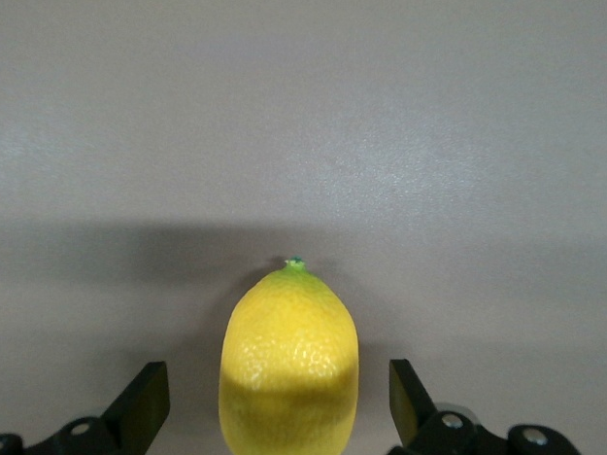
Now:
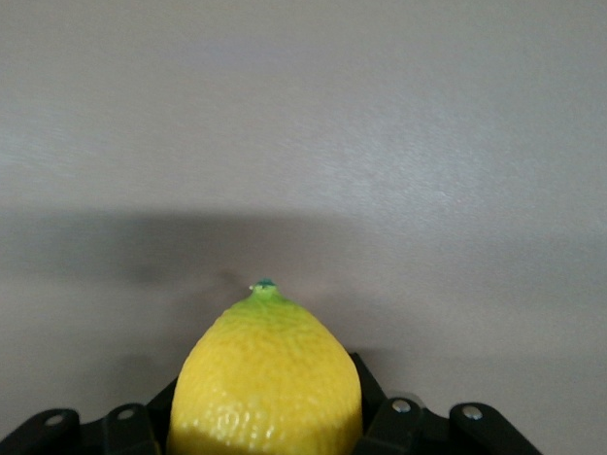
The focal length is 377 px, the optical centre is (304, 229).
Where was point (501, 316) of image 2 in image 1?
[447, 280]
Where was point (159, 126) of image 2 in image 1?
[149, 120]
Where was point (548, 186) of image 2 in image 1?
[484, 167]
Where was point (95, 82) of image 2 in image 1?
[94, 83]
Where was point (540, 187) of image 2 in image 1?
[478, 168]
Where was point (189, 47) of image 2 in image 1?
[174, 52]
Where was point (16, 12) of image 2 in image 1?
[25, 24]
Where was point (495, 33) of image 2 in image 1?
[436, 37]
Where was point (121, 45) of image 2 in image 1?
[116, 51]
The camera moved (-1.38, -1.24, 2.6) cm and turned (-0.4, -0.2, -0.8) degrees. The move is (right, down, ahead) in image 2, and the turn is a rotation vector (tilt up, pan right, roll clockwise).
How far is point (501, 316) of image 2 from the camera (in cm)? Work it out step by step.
In image 1: (447, 280)
Lens distortion: small
With the camera's turn undone = (447, 280) rotated by (0.4, 0.2, 0.8) degrees = (448, 279)
Parallax in x = 448 - 501 = -53 px
Pixels from centre = 448 - 304 = 144 px
Depth = (focal length × move right - pixels from centre × move ahead) / parallax = (377 × (-1.38) - 144 × 2.6) / (-53) = (-520.26 - 374.4) / (-53) = -894.66 / (-53) = 16.9 cm
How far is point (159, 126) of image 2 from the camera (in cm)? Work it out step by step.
In image 1: (149, 120)
Lens distortion: small
With the camera's turn undone = (149, 120) rotated by (0.4, 0.2, 0.8) degrees = (152, 115)
Parallax in y = 115 - 126 = -11 px
Pixels from centre = 115 - 229 = -114 px
Depth = (focal length × move down - pixels from centre × move ahead) / parallax = (377 × (-1.24) - (-114) × 2.6) / (-11) = (-467.48 - (-296.4)) / (-11) = -171.08 / (-11) = 15.6 cm
